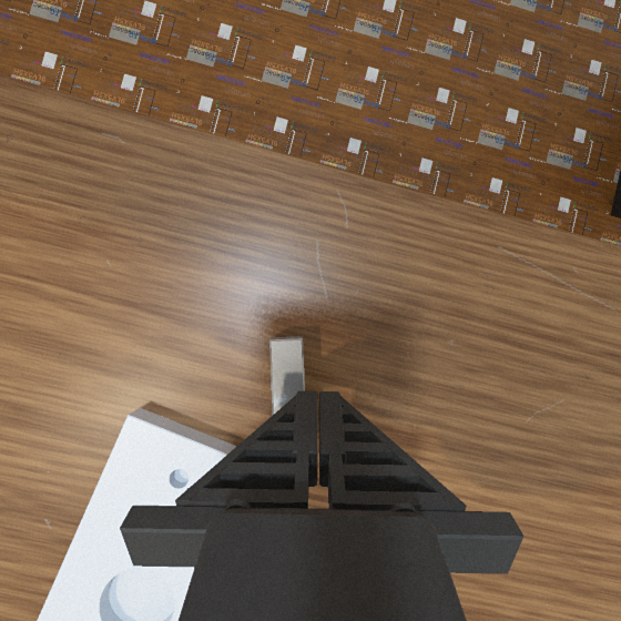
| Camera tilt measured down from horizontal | 87 deg |
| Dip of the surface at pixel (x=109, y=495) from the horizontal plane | 0 deg |
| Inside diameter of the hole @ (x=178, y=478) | 1 cm |
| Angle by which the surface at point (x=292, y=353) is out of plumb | 90 deg |
